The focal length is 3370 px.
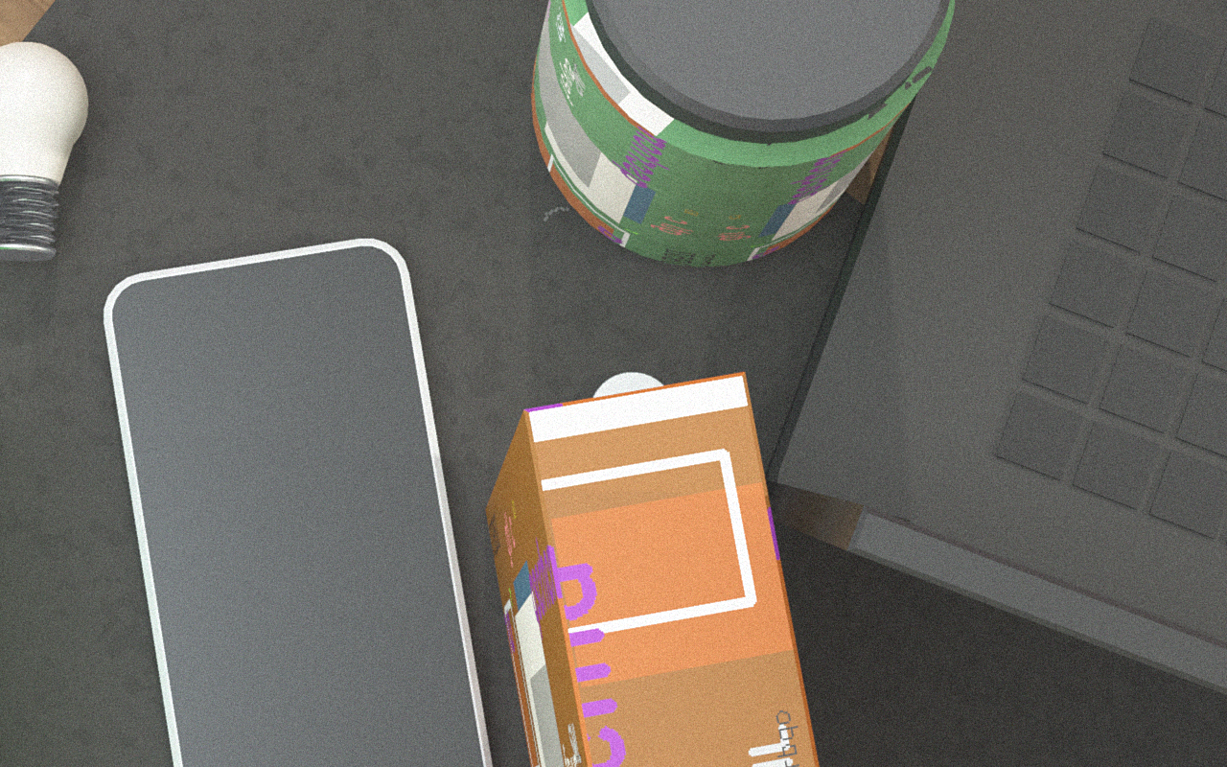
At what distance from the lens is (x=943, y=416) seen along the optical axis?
0.775 m

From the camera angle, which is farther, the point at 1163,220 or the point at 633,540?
the point at 1163,220

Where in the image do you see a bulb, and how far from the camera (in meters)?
(34, 144), 0.756 meters

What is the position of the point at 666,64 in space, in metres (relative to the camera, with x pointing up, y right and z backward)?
(0.061, 0.010, -0.648)

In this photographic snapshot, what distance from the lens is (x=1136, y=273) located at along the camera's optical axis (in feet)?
2.569

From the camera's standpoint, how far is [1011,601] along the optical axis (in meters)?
0.552

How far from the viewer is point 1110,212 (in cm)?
78.3

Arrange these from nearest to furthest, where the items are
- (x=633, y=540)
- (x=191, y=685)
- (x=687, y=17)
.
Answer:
(x=633, y=540) < (x=687, y=17) < (x=191, y=685)

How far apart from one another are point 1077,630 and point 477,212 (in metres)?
0.269

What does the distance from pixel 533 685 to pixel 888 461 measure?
0.112 metres

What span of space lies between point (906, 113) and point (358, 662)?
0.180 meters

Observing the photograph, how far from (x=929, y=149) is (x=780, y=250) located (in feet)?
0.138

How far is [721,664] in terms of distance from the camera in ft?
1.952

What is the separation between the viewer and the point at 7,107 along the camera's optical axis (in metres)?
0.753

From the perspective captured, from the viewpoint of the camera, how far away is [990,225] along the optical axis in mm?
782

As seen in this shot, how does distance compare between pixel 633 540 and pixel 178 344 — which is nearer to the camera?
pixel 633 540

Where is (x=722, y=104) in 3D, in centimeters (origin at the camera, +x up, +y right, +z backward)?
(5.4, 2.1, -64.8)

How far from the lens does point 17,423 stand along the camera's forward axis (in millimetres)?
770
